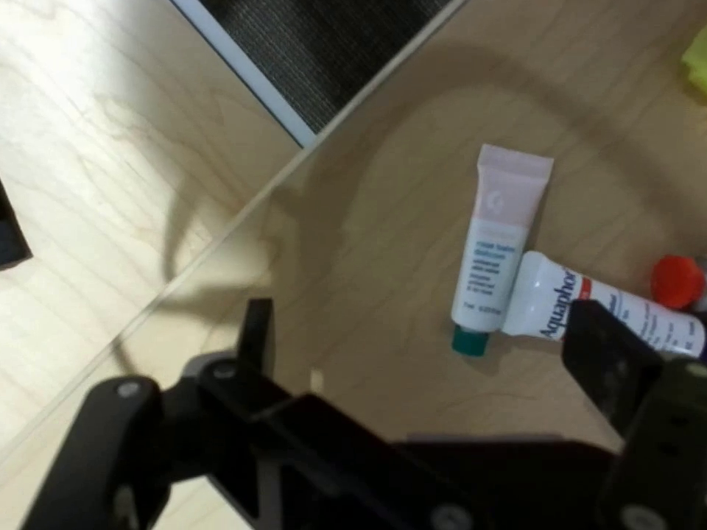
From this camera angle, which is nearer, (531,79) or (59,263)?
(531,79)

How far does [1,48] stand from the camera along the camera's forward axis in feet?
0.754

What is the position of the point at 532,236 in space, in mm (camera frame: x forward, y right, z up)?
(188, 60, 10)

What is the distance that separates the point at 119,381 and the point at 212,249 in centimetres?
8.3

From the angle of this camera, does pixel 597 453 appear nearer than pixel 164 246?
Yes

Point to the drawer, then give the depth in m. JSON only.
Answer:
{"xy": [98, 169], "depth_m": 0.246}

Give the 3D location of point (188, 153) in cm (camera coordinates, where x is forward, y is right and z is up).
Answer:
(24.7, -7.7, 5.2)

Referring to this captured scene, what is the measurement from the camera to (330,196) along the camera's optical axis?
0.179m

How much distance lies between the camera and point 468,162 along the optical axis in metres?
0.179

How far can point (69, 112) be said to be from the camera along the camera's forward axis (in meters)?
0.239

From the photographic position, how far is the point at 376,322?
0.633ft

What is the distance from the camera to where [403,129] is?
0.175 m

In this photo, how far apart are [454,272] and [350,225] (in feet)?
0.131

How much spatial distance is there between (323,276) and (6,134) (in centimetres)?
17.0

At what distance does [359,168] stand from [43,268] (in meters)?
0.176

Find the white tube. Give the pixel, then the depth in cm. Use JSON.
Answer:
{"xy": [498, 243], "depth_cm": 18.2}

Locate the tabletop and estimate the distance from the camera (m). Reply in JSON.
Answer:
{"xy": [392, 383], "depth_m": 0.200}

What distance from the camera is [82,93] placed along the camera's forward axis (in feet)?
0.777

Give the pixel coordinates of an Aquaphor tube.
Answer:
(638,316)

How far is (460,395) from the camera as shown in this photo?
0.203m

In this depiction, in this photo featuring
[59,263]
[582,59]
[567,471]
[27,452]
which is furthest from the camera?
[59,263]
